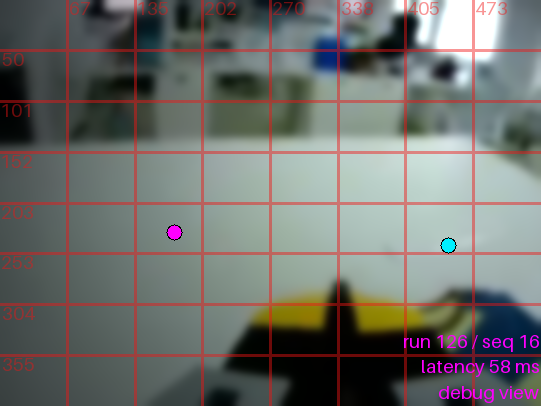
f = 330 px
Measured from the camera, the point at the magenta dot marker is 0.627 metres away.
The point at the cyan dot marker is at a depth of 0.608 metres.
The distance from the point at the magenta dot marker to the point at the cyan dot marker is 0.556 metres.
